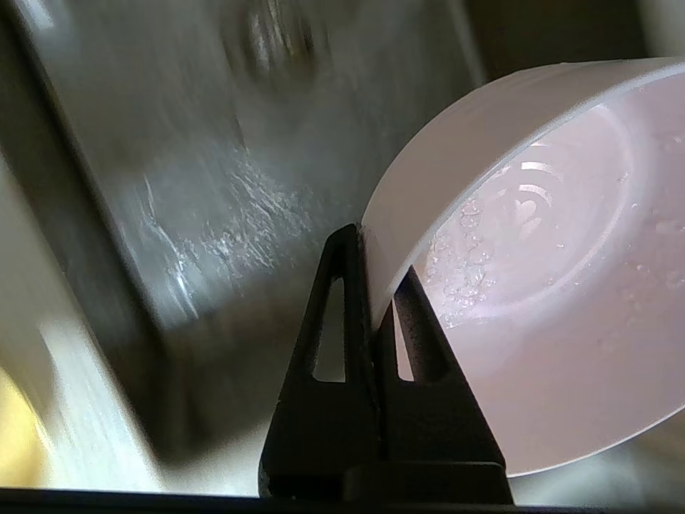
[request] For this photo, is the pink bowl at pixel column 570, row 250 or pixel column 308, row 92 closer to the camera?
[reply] The pink bowl at pixel column 570, row 250.
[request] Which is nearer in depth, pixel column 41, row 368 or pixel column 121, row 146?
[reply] Pixel column 41, row 368.
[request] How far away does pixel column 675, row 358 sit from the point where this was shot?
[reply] 164mm.
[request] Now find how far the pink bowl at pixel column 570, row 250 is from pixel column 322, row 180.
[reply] 382mm.
